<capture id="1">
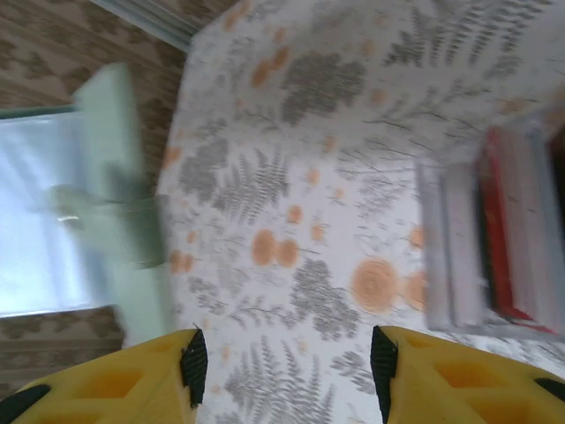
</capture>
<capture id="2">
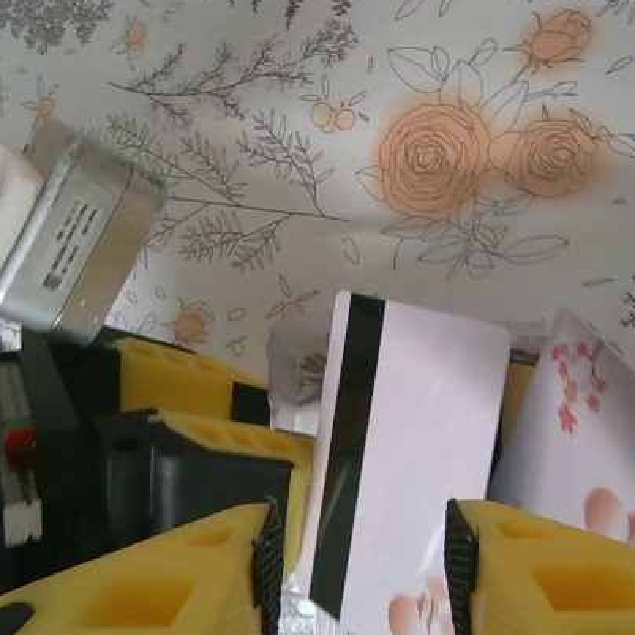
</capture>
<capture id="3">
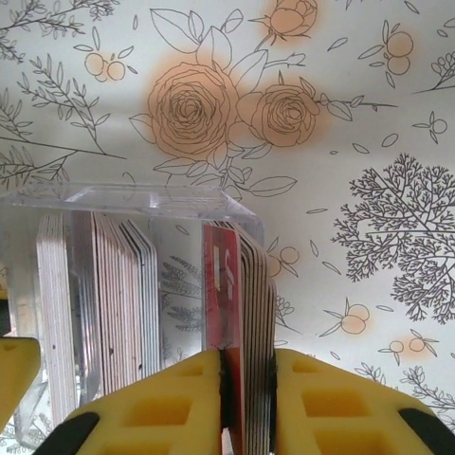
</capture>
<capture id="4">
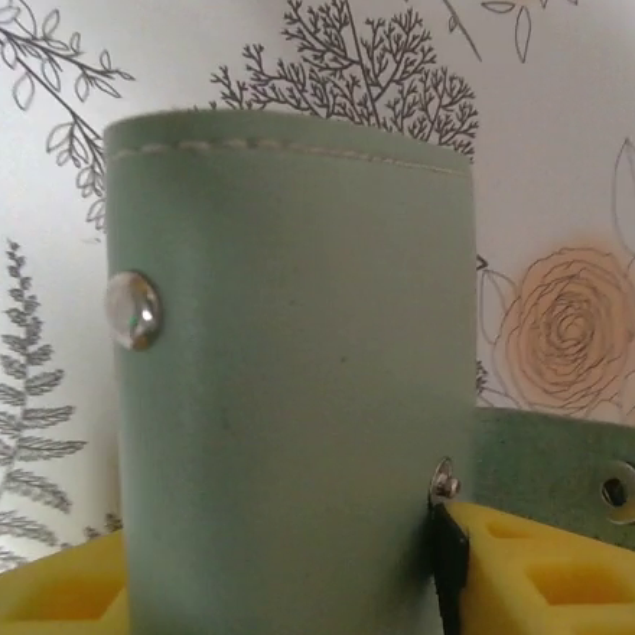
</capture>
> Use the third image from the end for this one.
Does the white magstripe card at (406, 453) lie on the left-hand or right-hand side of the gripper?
right
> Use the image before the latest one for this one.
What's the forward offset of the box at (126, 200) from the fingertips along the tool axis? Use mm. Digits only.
90
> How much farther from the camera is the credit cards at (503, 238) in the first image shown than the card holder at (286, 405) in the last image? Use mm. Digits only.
95
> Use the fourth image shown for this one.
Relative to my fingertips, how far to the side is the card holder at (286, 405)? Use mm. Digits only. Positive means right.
-5
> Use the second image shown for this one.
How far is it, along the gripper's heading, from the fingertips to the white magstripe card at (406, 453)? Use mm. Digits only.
49
